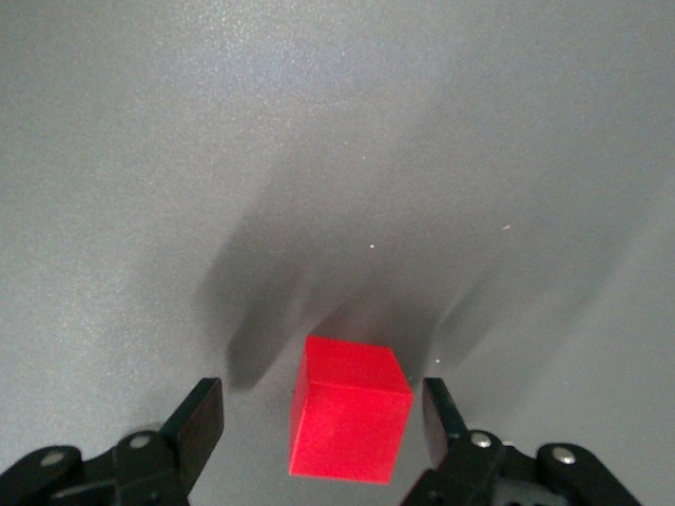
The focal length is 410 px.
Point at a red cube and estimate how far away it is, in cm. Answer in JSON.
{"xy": [352, 397], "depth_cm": 12.7}
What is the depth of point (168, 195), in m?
0.142
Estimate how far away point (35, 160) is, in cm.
13.6
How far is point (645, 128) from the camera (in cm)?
15.4
